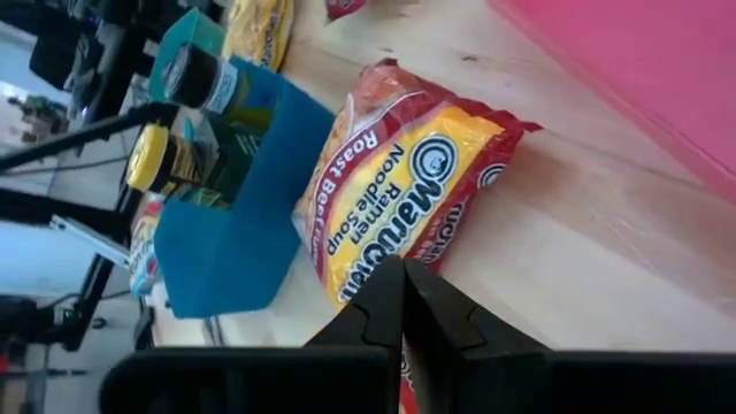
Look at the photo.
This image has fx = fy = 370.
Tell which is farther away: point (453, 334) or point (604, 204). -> point (604, 204)
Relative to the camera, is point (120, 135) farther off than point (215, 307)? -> yes
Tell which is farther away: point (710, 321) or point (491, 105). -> point (491, 105)
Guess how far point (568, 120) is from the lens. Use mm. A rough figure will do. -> 172 millimetres
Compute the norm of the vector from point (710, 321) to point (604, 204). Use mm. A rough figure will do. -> 52 millimetres
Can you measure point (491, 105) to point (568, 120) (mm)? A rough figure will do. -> 43 millimetres
